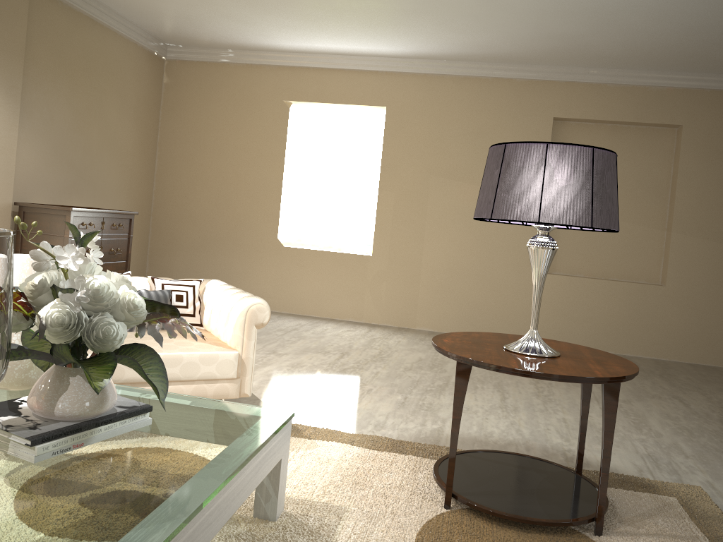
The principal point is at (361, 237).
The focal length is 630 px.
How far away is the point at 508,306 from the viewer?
17.7 ft

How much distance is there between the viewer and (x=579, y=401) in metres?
3.53

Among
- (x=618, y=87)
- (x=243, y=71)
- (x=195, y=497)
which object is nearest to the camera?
(x=618, y=87)

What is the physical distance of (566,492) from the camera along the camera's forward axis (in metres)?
2.08

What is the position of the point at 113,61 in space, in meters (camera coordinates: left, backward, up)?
(2.04, -5.14, 1.45)

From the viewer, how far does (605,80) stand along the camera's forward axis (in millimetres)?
5220

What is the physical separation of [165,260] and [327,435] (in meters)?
3.88

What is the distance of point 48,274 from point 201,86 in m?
4.74

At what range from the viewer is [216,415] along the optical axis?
669cm

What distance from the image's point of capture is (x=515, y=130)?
538 cm

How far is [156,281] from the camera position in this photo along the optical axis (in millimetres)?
2759

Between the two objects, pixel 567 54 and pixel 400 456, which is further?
pixel 567 54

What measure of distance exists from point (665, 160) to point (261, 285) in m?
3.70

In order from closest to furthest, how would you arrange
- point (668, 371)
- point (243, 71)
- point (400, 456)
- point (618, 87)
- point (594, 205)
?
point (594, 205) → point (400, 456) → point (668, 371) → point (618, 87) → point (243, 71)

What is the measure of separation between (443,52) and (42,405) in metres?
4.47

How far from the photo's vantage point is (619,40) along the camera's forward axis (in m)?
4.48

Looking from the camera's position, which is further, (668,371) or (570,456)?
(668,371)

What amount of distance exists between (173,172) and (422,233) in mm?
2436

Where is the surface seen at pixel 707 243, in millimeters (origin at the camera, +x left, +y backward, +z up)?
(-2832, -5112, -52)

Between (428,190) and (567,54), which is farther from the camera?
(428,190)

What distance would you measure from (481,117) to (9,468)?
6.04 m

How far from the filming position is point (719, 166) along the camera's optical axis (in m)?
5.09

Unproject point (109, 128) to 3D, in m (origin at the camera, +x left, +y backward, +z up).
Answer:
(2.08, -5.18, 0.91)
